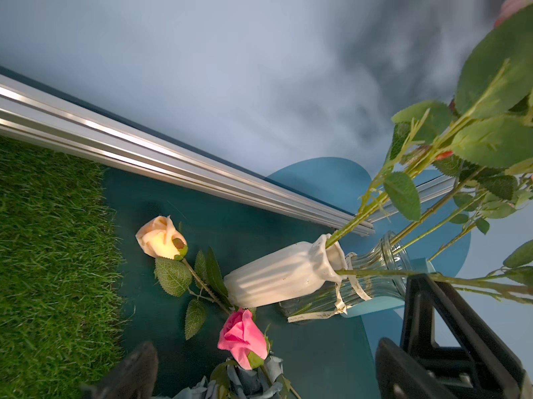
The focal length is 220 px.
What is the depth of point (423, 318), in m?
0.164
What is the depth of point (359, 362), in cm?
51.5
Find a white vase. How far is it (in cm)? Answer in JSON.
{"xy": [286, 275], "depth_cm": 25.3}
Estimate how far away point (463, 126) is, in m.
0.146
